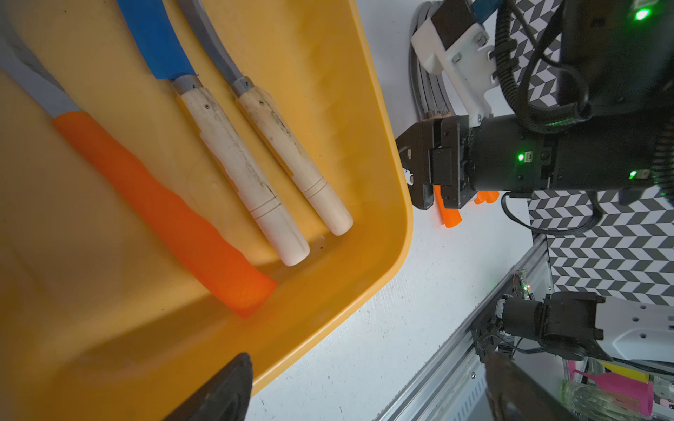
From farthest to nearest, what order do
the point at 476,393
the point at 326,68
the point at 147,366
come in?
1. the point at 476,393
2. the point at 326,68
3. the point at 147,366

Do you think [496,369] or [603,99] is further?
[603,99]

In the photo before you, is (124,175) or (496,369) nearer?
(496,369)

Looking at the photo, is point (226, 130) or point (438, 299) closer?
point (226, 130)

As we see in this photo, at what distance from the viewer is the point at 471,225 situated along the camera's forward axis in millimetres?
400

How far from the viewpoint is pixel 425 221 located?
328mm

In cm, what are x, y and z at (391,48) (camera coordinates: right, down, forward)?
(5.2, -20.2, 29.5)

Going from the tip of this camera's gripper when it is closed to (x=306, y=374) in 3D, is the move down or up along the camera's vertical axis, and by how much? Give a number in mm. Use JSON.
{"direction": "down", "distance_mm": 82}

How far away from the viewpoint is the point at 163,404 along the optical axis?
0.124 meters

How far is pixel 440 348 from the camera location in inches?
13.42

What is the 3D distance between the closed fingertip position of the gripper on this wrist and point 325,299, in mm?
80

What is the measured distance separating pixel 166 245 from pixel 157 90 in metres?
0.096

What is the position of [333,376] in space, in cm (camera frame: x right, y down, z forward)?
(-1.7, 14.5, 23.4)

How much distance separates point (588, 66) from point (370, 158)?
13.6 centimetres

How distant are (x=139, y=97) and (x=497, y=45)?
24.3cm

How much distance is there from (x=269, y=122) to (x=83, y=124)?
100mm

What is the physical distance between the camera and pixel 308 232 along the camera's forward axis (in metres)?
0.216

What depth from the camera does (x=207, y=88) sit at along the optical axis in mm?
171

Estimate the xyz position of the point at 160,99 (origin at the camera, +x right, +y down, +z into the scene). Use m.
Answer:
(-0.125, -0.075, 0.156)

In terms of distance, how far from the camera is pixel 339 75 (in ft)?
0.634

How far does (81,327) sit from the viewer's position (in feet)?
0.435

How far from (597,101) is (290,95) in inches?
8.20

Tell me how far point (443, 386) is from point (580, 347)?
0.183 m

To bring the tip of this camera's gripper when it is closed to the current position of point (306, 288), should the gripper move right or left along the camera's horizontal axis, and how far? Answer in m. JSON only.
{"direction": "left", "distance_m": 0.034}

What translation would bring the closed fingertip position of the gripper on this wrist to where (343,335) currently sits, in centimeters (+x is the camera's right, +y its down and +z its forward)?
(-0.7, 6.0, 14.7)

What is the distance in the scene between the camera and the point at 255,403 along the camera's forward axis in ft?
0.617

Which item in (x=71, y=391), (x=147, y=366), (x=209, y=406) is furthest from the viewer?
(x=147, y=366)
